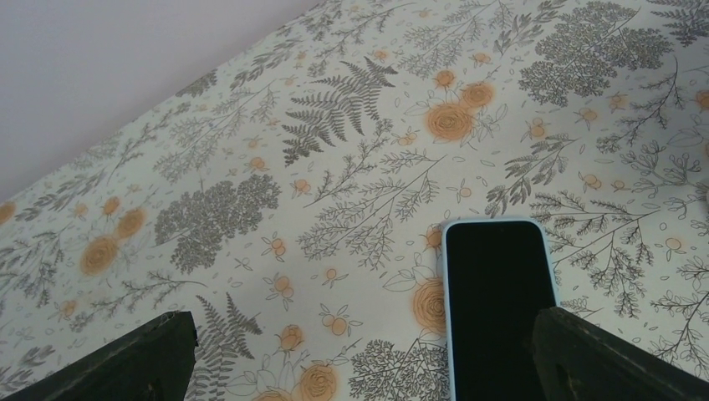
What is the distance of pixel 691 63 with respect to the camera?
1.057ft

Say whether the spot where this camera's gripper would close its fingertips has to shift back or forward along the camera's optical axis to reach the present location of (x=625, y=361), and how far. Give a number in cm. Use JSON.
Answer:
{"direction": "back", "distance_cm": 3.3}

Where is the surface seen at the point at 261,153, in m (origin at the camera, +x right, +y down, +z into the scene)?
(-0.097, -0.048, 0.373)

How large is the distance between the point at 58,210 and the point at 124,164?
0.084m

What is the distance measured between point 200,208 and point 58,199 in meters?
0.186

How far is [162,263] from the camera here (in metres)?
0.334

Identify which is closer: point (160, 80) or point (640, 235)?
point (640, 235)

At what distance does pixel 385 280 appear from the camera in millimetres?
286

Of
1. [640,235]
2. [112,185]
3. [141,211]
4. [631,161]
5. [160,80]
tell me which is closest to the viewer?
[640,235]

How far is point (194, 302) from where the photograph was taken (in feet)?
1.016

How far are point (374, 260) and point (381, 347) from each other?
0.218 ft

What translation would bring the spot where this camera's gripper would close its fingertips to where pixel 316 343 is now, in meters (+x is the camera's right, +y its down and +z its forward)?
(-0.032, 0.075, 0.179)

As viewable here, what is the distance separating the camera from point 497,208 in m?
0.296

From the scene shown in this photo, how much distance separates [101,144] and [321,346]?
0.364 meters

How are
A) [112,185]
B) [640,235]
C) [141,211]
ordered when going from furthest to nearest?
[112,185] → [141,211] → [640,235]

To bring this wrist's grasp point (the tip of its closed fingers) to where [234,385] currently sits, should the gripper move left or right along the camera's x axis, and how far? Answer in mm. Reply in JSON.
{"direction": "left", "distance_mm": 94}

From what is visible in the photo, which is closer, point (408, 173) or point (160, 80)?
point (408, 173)

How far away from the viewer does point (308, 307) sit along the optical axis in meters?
0.288

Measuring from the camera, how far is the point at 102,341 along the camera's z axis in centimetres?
30.9

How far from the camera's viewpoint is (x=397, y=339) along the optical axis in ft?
0.867

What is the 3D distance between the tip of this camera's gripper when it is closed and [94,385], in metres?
0.058

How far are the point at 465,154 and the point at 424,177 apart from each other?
0.140 feet

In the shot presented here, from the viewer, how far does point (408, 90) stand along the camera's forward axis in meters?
0.372

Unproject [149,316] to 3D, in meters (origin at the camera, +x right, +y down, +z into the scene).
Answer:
(-0.180, 0.101, 0.312)

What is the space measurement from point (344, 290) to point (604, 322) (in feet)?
0.602

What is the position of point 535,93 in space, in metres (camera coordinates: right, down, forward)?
(0.170, -0.101, 0.341)

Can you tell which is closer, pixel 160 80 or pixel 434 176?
pixel 434 176
